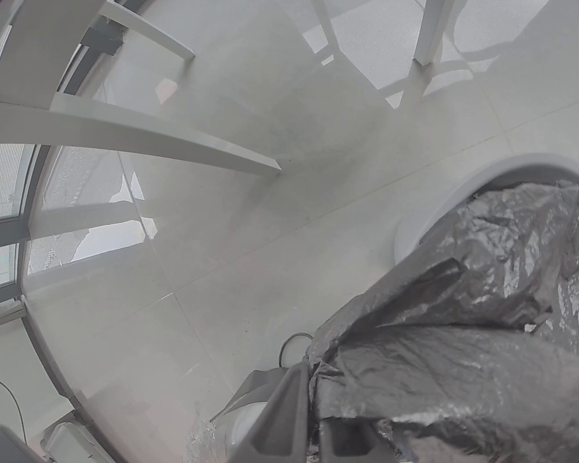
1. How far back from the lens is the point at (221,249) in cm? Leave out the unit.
47.8
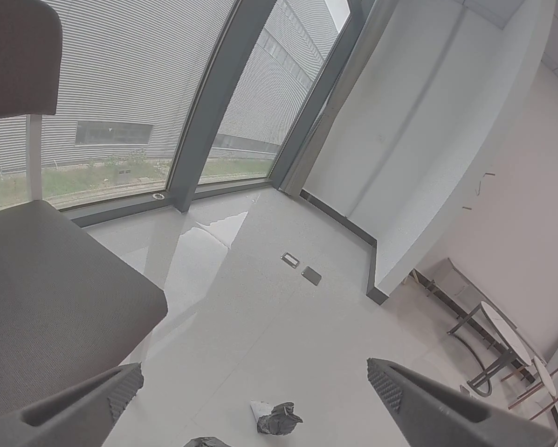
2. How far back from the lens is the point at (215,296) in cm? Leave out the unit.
96.0
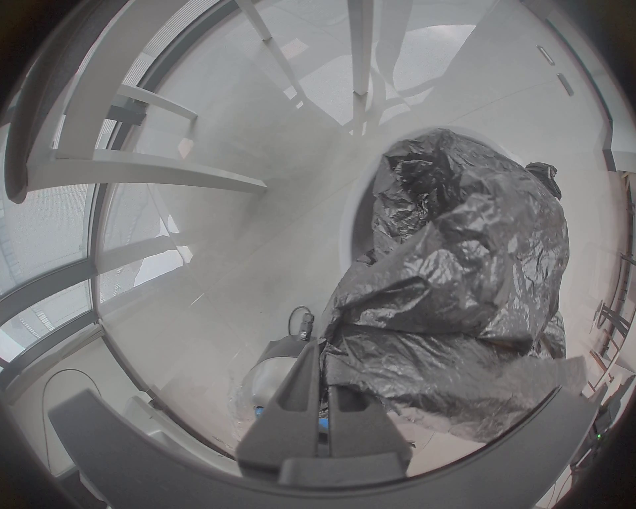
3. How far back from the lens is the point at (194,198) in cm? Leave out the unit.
43.9
